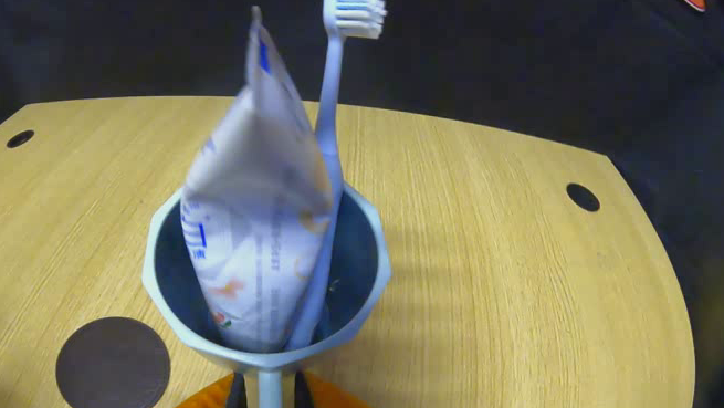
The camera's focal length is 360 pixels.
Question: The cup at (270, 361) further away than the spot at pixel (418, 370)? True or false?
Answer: false

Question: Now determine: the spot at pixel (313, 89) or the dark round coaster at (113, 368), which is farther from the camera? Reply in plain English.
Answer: My answer is the spot at pixel (313, 89).

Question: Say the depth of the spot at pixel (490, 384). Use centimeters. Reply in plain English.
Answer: About 18.9 centimeters from the camera.

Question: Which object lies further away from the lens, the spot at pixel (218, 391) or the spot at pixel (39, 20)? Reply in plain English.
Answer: The spot at pixel (39, 20), by depth.

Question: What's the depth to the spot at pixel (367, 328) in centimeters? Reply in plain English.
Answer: 21.0 centimeters from the camera.

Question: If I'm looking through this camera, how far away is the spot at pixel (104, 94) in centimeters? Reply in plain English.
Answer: Roughly 41.5 centimeters.

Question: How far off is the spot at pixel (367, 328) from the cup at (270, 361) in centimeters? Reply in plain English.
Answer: Looks like 13.4 centimeters.

